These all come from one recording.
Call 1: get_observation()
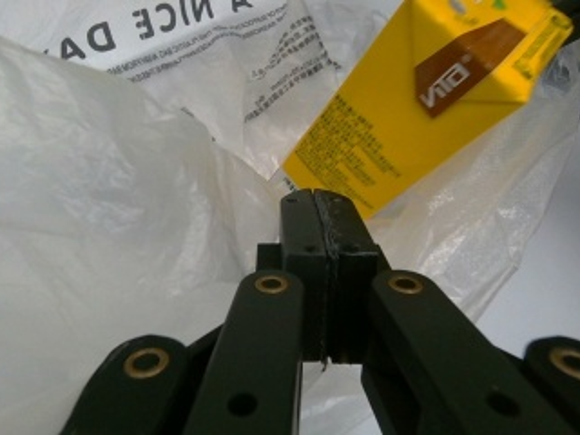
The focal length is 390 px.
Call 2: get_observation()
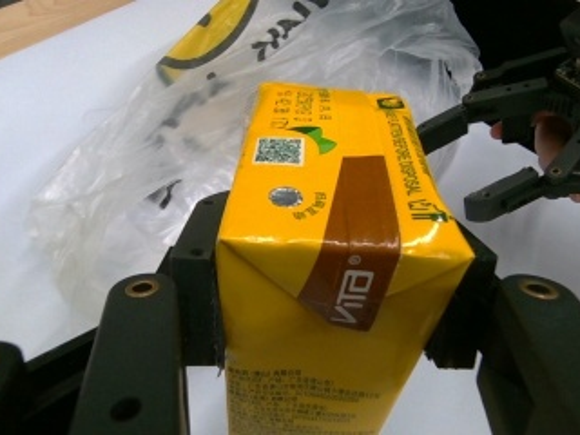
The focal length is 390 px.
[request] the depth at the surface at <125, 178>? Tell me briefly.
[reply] The scene depth at the surface at <125, 178> is 24.5 cm.
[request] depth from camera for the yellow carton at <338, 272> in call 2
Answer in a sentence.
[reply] The yellow carton at <338, 272> in call 2 lies at roughly 7.2 cm from the camera.
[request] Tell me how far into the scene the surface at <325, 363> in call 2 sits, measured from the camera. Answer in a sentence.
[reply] The distance from the camera to the surface at <325, 363> in call 2 is 8.7 cm.
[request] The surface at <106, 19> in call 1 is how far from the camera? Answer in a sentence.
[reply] The scene depth at the surface at <106, 19> in call 1 is 19.4 cm.
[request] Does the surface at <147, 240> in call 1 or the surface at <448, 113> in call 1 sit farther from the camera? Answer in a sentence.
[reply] From the camera's viewpoint, the farther of the surface at <147, 240> in call 1 and the surface at <448, 113> in call 1 is the surface at <147, 240> in call 1.
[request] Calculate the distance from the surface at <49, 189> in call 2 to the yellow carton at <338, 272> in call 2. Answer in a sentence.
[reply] In the real scene, the surface at <49, 189> in call 2 and the yellow carton at <338, 272> in call 2 are separated by 19.0 cm, point to point.
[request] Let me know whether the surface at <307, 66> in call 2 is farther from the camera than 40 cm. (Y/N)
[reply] N
